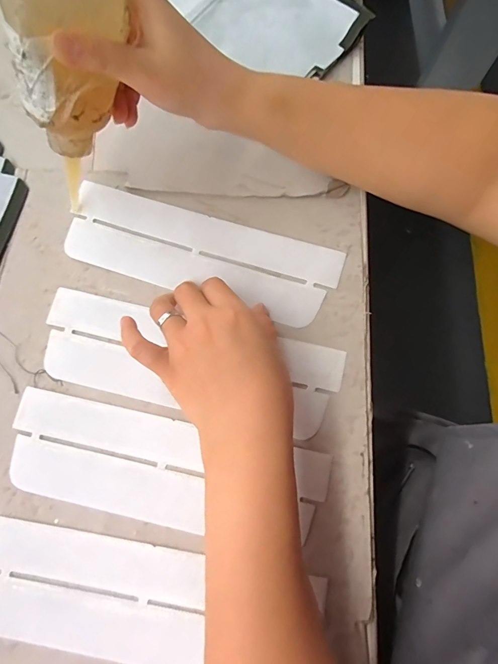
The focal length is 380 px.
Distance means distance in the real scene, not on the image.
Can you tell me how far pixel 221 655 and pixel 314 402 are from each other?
0.498 ft

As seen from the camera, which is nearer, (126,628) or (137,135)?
(126,628)

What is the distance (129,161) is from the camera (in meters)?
0.329

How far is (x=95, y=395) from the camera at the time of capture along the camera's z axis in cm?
28.3

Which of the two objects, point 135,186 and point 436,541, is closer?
point 436,541

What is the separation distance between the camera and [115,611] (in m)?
0.244

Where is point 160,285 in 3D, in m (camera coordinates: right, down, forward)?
(-0.070, -0.037, 0.302)

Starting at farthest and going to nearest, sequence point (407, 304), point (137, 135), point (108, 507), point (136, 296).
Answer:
1. point (407, 304)
2. point (137, 135)
3. point (136, 296)
4. point (108, 507)

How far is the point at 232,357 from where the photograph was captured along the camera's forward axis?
0.213 m

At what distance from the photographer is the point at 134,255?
30.9 cm

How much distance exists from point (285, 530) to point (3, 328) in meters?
0.259

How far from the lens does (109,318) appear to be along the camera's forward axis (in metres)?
0.297

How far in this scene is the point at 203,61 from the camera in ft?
0.770

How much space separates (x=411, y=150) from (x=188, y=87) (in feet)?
0.487

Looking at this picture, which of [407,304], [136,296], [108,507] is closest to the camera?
[108,507]

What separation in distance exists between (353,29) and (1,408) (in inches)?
17.02

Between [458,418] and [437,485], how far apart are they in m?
0.979

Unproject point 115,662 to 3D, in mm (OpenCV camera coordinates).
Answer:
(-85, 210, 242)

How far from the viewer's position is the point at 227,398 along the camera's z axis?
204mm

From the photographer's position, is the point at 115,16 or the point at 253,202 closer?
the point at 115,16

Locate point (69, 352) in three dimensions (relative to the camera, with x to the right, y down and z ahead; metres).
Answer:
(-0.137, 0.016, 0.291)

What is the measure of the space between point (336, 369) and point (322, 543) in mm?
117

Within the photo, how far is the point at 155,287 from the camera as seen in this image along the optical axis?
0.990 feet
